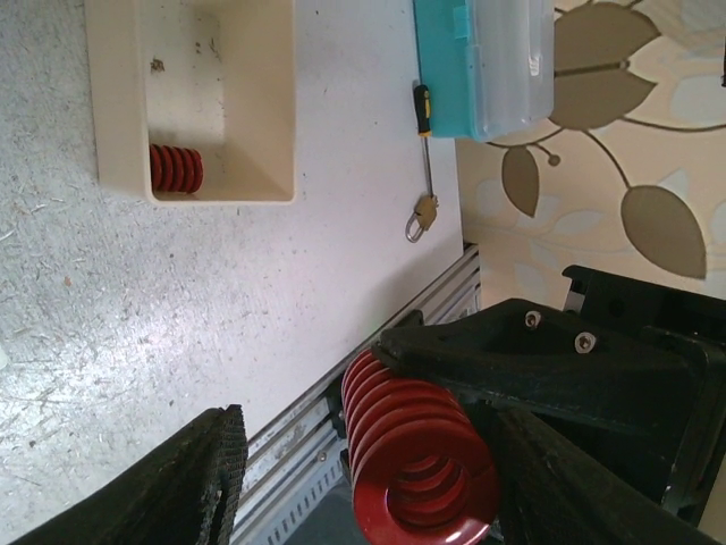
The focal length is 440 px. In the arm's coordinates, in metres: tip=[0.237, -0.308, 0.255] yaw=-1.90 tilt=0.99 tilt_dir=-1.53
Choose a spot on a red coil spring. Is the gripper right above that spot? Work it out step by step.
Red coil spring: pixel (422, 466)
Going straight down, the gripper lands at: (373, 433)
Error right in the image ≈ 0.003 m
Error up in the image ≈ -0.005 m
Image right, in the arm's axes = (cos(yaw), sin(yaw)) = (cos(-1.90), sin(-1.90)) = (-0.323, -0.946)
Image up, in the arm's axes = (-sin(yaw), cos(yaw)) = (0.946, -0.323)
Move = error right × image right + error up × image up = 0.003 × (-0.323, -0.946) + (-0.005) × (0.946, -0.323) = (-0.006, -0.001) m
Goal = tip + move = (0.237, -0.308) + (-0.006, -0.001) = (0.231, -0.309) m
Distance to move = √((-0.006)² + (-0.001)²) = 0.006 m
Lined up (within 0.02 m)? 0.006 < 0.02, so yes
